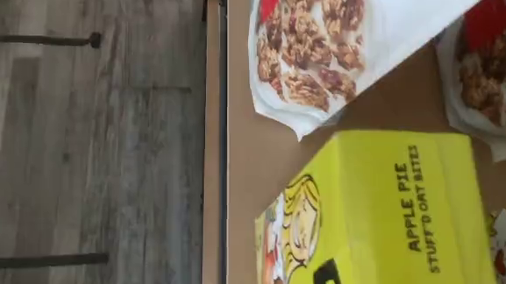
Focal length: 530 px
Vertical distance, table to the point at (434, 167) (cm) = 15
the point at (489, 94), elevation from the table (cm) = 5
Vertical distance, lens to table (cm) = 31
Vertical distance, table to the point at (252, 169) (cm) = 0
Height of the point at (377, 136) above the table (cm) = 15
